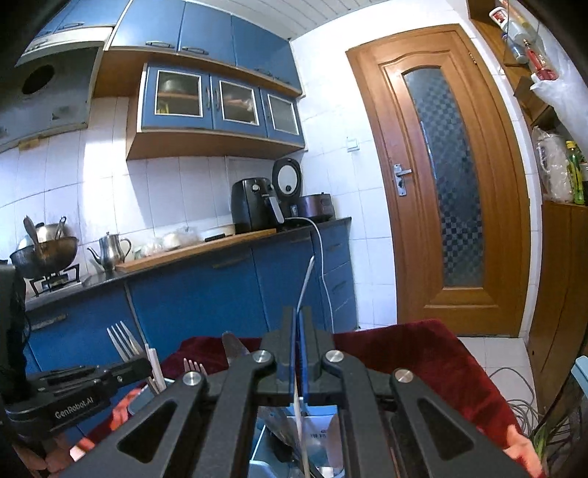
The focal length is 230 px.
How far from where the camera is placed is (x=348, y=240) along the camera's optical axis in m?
1.414

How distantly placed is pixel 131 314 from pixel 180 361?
24.3 centimetres

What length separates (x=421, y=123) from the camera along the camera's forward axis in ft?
3.094

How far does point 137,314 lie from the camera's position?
0.504 metres

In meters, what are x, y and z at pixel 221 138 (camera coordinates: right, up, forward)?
(-0.375, 0.600, 1.009)

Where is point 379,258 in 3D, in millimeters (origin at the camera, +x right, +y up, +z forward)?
(525, -21, 1334)

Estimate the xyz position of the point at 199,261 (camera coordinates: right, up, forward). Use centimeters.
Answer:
(-30.0, -2.0, 66.7)

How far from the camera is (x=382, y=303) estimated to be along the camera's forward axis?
4.539 ft

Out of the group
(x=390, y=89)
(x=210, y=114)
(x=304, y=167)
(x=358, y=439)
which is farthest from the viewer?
(x=304, y=167)

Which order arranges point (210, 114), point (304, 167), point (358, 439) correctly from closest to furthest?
point (358, 439), point (210, 114), point (304, 167)

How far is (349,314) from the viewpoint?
1.433 m

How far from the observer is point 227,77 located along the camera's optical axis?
93.1 cm

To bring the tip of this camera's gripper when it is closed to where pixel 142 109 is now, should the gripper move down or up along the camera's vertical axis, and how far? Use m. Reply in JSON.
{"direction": "up", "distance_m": 0.646}

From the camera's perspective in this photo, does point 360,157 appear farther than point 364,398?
Yes

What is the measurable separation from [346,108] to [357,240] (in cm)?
87.4

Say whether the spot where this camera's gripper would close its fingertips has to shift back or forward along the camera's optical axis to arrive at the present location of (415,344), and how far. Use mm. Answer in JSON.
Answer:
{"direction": "forward", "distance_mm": 199}

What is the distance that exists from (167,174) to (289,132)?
0.798m

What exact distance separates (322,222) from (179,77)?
3.581 ft

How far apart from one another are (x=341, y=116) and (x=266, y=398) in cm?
153.4

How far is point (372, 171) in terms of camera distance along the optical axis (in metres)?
1.227

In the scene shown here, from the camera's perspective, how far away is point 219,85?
2.952 feet

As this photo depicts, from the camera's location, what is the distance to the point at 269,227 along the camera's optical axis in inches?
44.80

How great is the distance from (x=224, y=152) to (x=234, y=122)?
257 millimetres

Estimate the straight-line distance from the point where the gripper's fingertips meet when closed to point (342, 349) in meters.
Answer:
0.291

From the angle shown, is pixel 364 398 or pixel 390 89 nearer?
pixel 364 398

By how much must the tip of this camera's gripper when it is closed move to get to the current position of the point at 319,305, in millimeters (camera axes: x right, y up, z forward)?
(128, -227, 1034)

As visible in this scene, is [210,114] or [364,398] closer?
[364,398]
